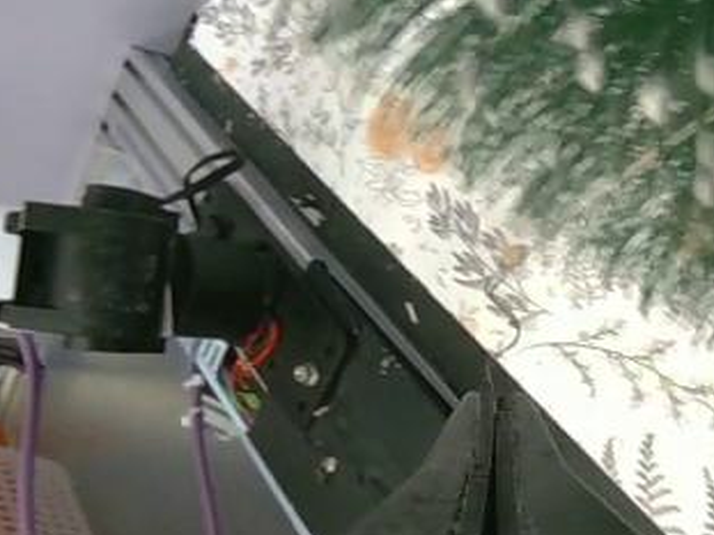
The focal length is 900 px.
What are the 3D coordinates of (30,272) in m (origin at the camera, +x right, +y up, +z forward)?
(-0.165, -0.003, 0.495)

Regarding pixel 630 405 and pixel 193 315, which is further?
pixel 193 315

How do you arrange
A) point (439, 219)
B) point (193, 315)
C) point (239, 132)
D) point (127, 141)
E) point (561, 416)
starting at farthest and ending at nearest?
1. point (127, 141)
2. point (239, 132)
3. point (193, 315)
4. point (439, 219)
5. point (561, 416)

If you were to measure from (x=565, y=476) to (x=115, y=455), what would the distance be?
0.668m

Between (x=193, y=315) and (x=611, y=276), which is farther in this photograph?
(x=193, y=315)

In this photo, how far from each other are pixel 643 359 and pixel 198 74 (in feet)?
1.554

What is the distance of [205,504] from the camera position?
61.4 cm

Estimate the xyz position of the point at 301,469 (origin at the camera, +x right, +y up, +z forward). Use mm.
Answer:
(-31, -119, 539)

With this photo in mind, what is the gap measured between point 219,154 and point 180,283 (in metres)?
0.137

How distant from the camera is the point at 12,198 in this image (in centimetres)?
83.7

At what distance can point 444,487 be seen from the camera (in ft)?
0.323

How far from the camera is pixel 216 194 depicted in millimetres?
649

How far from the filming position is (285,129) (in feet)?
1.982

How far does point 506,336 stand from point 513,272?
0.104 feet

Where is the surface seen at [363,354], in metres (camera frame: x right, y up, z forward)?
(0.005, -0.049, 0.512)

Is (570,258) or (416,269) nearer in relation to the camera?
(570,258)

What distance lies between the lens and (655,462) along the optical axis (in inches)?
14.13

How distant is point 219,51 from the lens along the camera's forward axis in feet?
2.251

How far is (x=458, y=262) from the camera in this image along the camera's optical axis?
0.465 meters

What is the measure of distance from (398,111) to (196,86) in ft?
0.852

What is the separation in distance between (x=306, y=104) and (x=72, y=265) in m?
0.183

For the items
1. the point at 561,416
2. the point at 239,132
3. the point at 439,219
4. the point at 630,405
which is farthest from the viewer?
the point at 239,132

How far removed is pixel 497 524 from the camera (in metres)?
0.089
